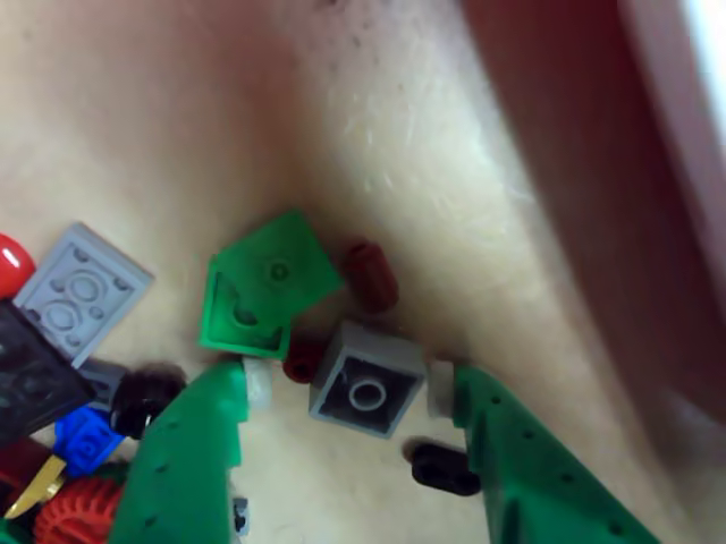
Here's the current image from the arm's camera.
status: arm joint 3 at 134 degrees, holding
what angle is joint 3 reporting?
134 degrees
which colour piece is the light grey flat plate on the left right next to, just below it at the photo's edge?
It's next to a black flat piece.
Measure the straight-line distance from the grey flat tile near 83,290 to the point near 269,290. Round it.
Around 2 inches, point to point.
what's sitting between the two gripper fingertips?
a grey toy brick
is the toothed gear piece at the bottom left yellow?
no, it's red
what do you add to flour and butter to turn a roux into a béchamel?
milk
